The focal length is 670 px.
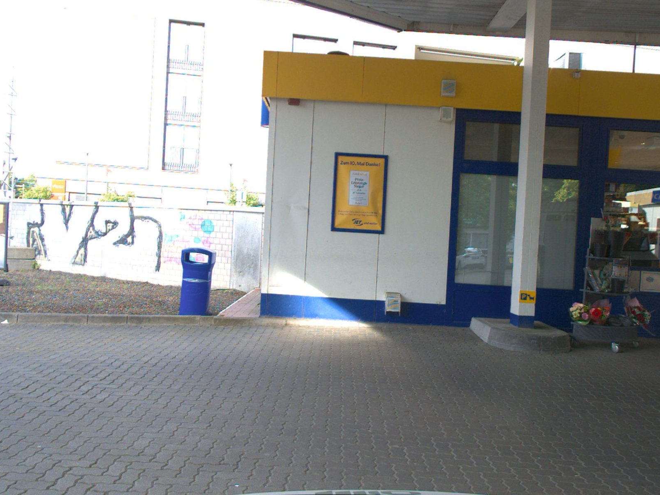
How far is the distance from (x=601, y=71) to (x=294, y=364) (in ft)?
19.0

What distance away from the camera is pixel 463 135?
30.3 feet

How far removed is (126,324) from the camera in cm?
922

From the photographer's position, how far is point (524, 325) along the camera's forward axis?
329 inches

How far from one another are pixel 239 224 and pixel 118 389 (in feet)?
27.1

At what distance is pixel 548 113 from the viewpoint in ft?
27.6

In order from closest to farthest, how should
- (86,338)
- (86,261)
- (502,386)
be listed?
(502,386)
(86,338)
(86,261)

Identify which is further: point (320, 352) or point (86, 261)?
point (86, 261)

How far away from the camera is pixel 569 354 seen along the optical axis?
7.73m

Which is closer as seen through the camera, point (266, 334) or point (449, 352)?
point (449, 352)

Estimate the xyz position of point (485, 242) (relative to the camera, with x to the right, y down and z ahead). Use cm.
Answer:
(218, -7, 934)

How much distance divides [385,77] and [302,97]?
116cm

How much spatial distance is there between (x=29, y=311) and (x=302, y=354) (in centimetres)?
469

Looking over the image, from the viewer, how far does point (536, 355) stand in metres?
7.66

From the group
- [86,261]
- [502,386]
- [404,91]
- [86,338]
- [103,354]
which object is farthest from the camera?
[86,261]

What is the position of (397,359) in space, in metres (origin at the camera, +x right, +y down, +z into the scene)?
(0.74, 1.16, 7.28)

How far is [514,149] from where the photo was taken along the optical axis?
30.6 ft

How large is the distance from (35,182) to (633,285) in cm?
3431

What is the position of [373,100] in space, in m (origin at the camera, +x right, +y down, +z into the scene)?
(0.60, -1.91, 9.10)

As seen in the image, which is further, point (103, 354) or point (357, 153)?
point (357, 153)

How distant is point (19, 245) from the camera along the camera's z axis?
1895 centimetres

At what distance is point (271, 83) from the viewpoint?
910 cm

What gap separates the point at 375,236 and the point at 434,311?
129 centimetres
